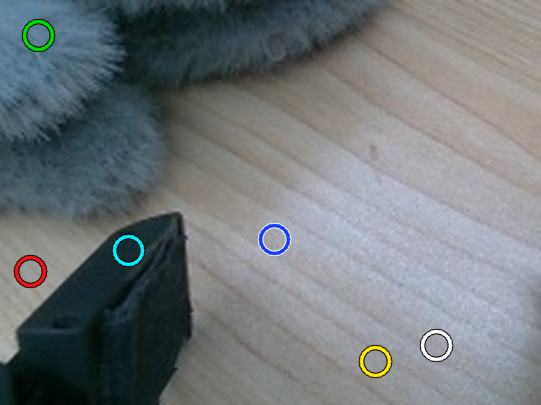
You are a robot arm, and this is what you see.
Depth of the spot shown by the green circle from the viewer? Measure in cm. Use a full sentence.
The z-distance from the camera to the spot shown by the green circle is 10.9 cm.
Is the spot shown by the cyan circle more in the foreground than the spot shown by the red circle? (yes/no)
yes
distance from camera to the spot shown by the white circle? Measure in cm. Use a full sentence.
From the viewpoint of this photo, the spot shown by the white circle is 10.0 cm away.
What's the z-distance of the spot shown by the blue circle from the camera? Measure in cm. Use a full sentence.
The distance from the camera to the spot shown by the blue circle comes out to 11.4 cm.
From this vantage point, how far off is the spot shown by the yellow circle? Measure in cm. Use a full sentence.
The camera is separated from the spot shown by the yellow circle by 10.0 cm.
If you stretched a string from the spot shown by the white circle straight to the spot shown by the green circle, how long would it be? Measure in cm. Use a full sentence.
From the spot shown by the white circle to the spot shown by the green circle it is 9.1 cm.
